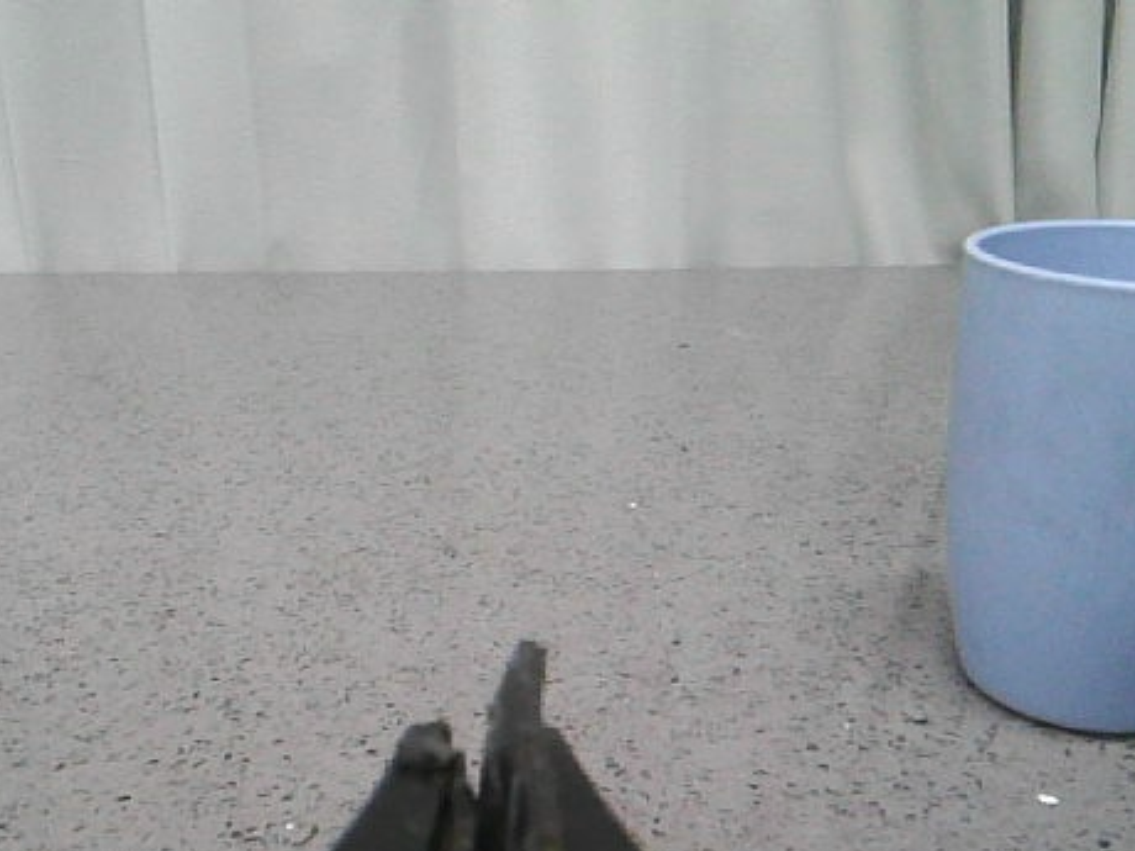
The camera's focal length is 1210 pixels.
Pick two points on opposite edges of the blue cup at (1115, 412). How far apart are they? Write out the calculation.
Actual span ≈ 12.1 cm
Edge pixels: (1115, 220), (1115, 733)
Apparent span = 733 - 220 = 513 px
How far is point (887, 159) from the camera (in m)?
0.744
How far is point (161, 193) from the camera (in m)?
0.748
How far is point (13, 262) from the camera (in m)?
0.769
